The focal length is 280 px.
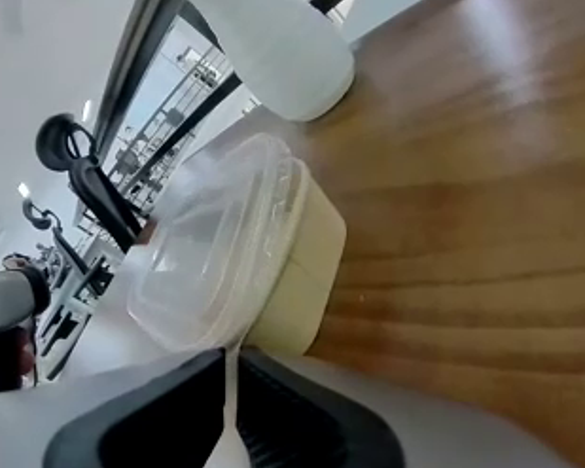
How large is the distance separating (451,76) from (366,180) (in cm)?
10.4

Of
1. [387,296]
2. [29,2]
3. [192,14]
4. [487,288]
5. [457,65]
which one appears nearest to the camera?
[487,288]

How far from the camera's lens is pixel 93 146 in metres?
0.86

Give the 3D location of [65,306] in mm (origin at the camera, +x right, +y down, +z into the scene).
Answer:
(-1648, 571, 1695)

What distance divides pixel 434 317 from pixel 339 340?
0.157ft

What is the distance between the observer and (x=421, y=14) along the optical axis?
261 mm

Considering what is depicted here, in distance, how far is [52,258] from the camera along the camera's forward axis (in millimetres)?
2179

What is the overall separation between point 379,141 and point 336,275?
10.8 centimetres

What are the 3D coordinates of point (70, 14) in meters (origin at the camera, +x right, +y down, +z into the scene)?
(-3.743, -3.896, 3.269)

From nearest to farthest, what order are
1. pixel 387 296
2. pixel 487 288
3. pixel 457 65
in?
pixel 487 288 → pixel 387 296 → pixel 457 65

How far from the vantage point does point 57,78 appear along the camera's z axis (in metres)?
3.57

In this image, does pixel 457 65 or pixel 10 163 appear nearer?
pixel 457 65

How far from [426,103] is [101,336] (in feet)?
2.04

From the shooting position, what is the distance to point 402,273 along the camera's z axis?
0.468 ft

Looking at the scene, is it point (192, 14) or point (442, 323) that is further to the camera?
point (192, 14)

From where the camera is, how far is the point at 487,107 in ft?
0.51

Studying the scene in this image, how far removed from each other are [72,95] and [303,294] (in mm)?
5984

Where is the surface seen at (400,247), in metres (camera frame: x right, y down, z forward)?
(0.057, 0.007, 0.151)

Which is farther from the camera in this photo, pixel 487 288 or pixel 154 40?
pixel 154 40

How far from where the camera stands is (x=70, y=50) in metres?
3.55

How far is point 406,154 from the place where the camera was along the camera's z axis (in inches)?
7.23

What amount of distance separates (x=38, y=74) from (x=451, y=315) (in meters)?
6.00

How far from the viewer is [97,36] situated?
3829mm
